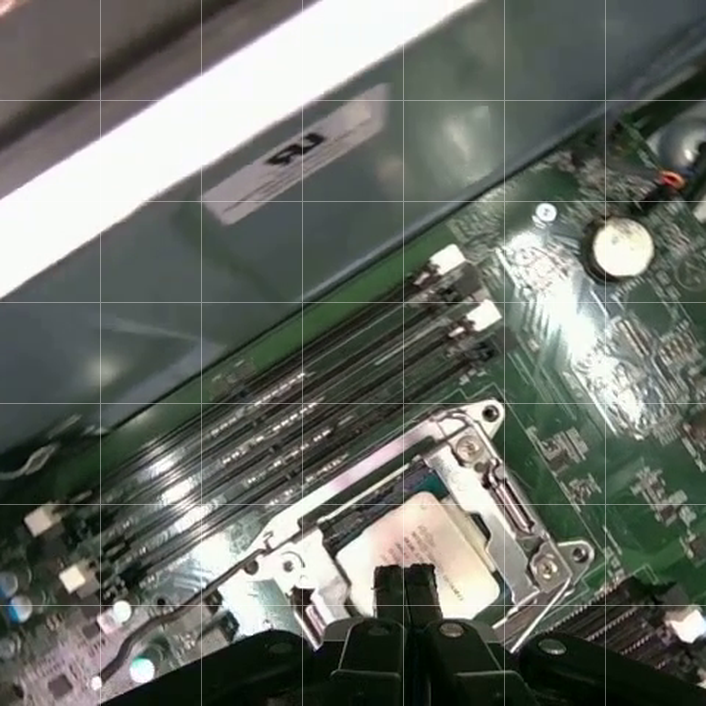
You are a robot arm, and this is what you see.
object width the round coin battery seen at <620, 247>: 23 mm.
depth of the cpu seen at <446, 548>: 187 mm.
